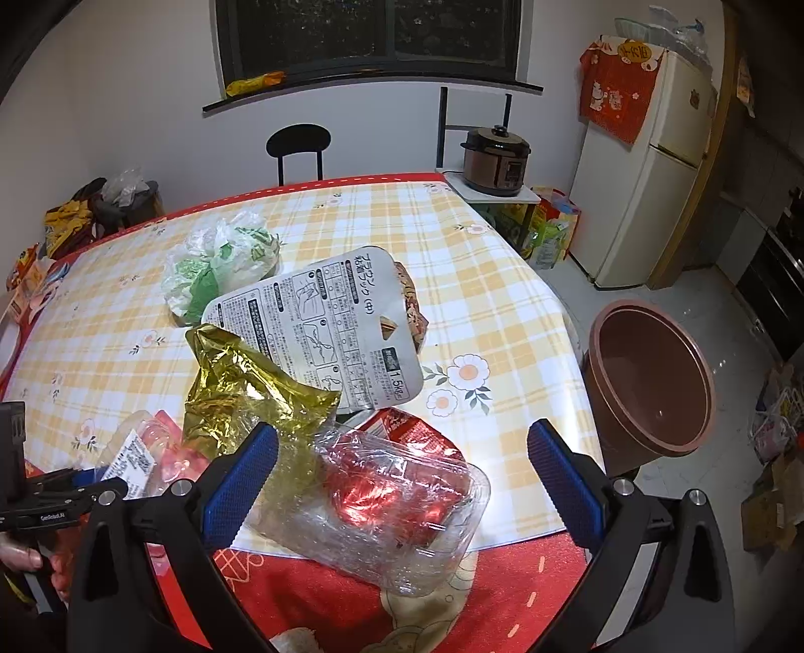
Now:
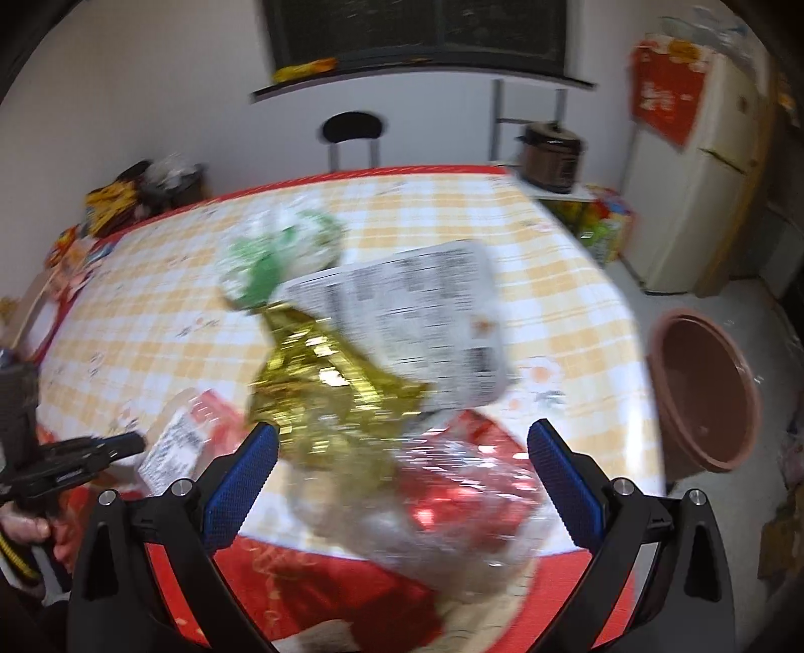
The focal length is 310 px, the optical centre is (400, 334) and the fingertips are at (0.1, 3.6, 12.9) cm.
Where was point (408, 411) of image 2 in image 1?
[324, 418]
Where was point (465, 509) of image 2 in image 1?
[394, 504]
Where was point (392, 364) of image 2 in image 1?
[311, 370]
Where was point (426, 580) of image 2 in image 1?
[363, 575]
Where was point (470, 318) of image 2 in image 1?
[376, 321]
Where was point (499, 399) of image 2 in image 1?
[421, 397]
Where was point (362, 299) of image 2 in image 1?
[281, 310]
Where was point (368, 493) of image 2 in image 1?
[297, 493]
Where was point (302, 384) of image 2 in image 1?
[229, 399]
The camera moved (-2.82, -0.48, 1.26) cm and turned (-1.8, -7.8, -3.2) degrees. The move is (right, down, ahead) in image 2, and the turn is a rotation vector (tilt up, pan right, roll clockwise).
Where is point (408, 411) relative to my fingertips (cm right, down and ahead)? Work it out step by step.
Same point in image 1: (324, 418)
Lens distortion: too large to triangulate
Estimated depth ≈ 18.5 cm
Right of the camera = (x - centre x) · depth / focal length = (408 - 400) · 18.5 / 310 = 0.5 cm
Down from the camera = (y - centre y) · depth / focal length = (411 - 334) · 18.5 / 310 = 4.6 cm
From the fingertips = (right, down, depth) - fingertips = (0.5, 4.6, 18.5) - (0.1, 3.6, 12.9) = (0.4, 1.0, 5.6) cm
If I closed now, would that point be between the fingertips? no
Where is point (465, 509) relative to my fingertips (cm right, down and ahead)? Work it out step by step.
Same point in image 1: (394, 504)
Lens distortion: too large to triangulate
Estimated depth ≈ 15.6 cm
Right of the camera ≈ 3.8 cm
Down from the camera ≈ 10.1 cm
From the fingertips = (right, down, depth) - fingertips = (3.8, 10.1, 15.6) - (0.1, 3.6, 12.9) = (3.7, 6.5, 2.7) cm
If I closed now, would that point be between the fingertips? no
